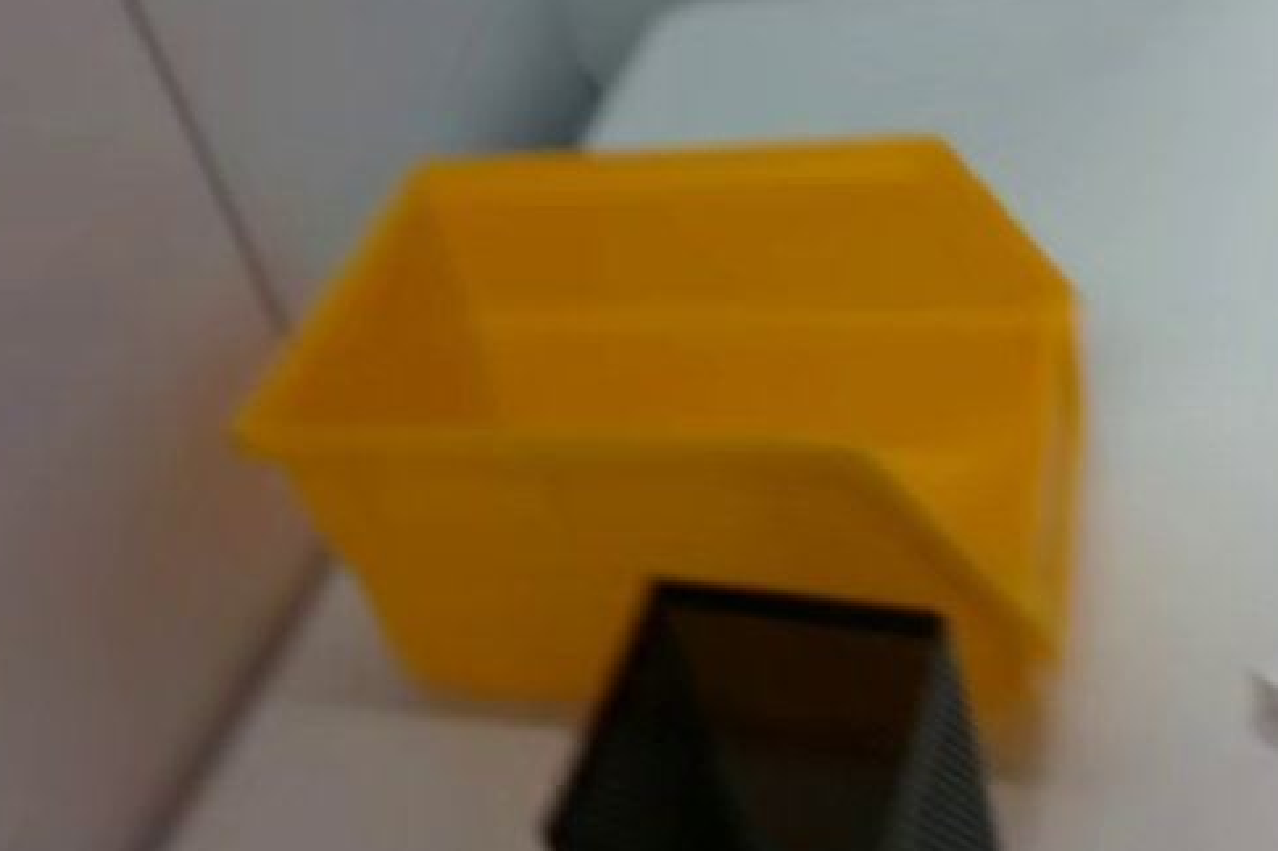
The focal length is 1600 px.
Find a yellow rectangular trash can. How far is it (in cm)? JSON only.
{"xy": [591, 375], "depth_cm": 56.8}
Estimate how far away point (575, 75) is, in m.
0.93
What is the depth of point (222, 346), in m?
0.54
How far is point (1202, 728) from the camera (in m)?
0.44
